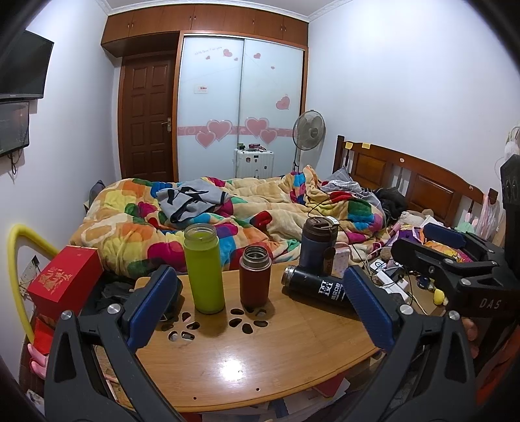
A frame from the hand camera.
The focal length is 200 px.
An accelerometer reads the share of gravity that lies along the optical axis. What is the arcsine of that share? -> Approx. 22 deg.
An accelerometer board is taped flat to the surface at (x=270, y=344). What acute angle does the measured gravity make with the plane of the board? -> Approx. 90 deg.
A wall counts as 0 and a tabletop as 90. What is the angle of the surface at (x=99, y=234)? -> Approx. 76 deg.
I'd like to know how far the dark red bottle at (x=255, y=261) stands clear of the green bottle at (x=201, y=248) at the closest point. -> Approx. 3 centimeters.
